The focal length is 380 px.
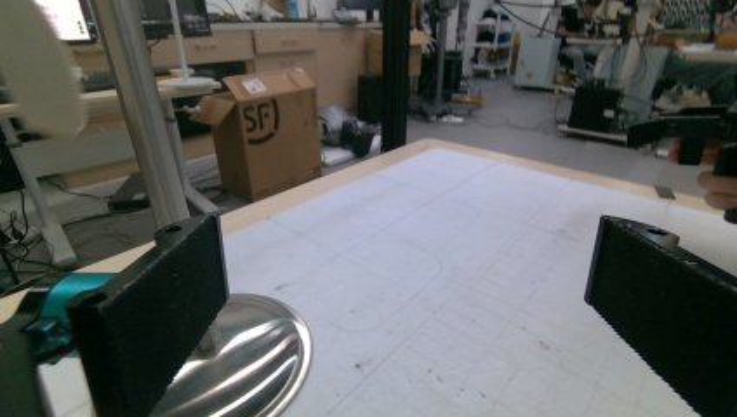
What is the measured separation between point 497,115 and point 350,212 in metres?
3.694

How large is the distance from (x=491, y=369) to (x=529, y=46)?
572.3 centimetres

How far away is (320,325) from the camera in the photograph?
0.315 meters

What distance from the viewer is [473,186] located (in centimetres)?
57.6

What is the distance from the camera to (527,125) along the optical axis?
11.281 ft

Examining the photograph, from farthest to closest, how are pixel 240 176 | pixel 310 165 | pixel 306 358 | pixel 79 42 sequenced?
pixel 310 165 → pixel 240 176 → pixel 79 42 → pixel 306 358

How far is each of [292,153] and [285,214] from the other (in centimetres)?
167.9

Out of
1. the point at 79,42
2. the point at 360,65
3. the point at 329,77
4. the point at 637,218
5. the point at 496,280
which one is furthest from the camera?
the point at 360,65

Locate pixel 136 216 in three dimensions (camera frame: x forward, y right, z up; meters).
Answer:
(1.851, -1.147, -0.038)

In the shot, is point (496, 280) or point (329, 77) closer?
point (496, 280)

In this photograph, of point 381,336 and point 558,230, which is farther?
point 558,230

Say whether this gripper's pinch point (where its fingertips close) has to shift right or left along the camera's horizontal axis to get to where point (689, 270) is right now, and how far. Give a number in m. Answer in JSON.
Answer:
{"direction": "right", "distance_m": 0.045}

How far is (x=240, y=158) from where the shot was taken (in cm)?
190.4

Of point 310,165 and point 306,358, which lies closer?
point 306,358

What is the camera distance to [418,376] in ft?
0.883

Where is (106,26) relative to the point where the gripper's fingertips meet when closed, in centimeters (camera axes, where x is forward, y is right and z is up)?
(6.2, -13.2, 9.3)

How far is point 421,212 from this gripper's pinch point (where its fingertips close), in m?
0.388

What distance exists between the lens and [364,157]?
2684 millimetres

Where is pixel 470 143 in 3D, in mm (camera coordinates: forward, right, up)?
(2967, 797, 514)

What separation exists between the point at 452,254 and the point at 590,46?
5815 mm

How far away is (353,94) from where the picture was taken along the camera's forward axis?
11.801 ft

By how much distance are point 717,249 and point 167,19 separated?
197.4 centimetres

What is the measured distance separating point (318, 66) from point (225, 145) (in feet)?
5.214

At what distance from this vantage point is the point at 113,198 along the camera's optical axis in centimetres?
195.2

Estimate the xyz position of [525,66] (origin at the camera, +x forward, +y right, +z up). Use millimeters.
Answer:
(5203, 2174, 1966)

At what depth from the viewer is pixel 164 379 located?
0.215 feet

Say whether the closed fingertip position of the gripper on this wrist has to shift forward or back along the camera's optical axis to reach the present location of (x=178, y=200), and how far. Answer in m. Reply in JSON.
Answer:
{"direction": "forward", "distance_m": 0.108}
